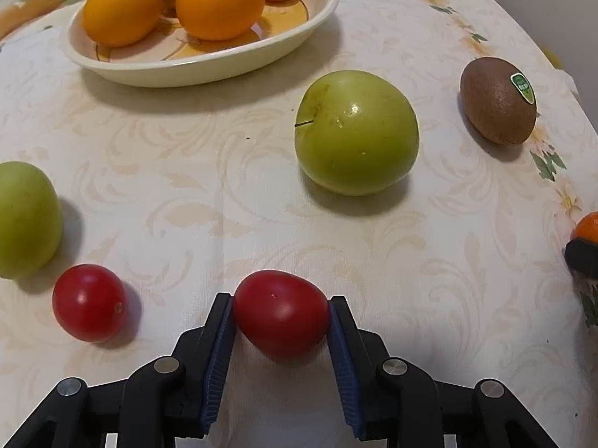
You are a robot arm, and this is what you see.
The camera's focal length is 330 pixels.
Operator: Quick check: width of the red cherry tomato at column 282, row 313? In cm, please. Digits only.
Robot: 3.4
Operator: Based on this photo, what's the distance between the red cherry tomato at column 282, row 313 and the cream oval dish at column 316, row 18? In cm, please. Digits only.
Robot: 16.1
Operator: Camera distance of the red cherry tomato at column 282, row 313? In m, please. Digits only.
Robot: 0.102
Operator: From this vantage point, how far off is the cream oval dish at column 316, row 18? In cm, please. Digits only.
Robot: 16.6
